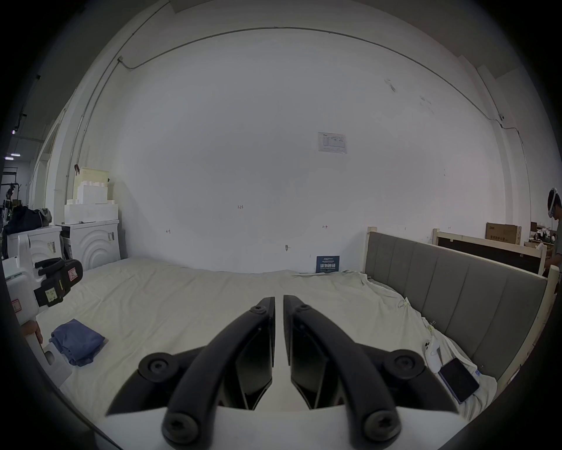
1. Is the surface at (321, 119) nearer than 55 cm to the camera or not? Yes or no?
no
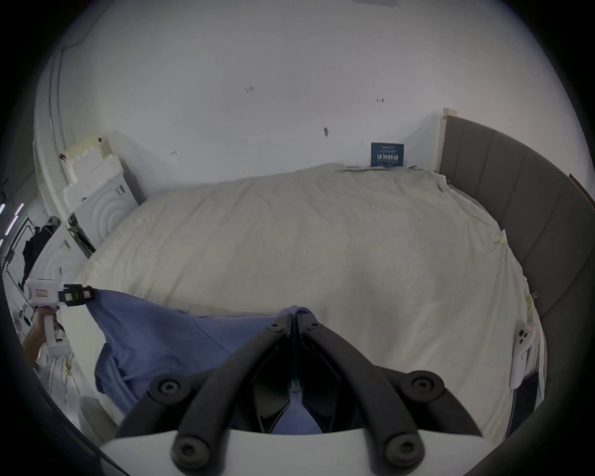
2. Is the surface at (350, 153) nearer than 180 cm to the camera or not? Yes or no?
yes
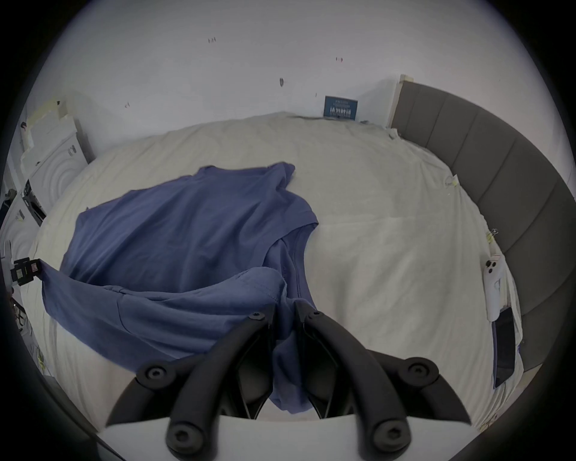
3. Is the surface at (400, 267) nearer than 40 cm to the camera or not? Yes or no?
yes
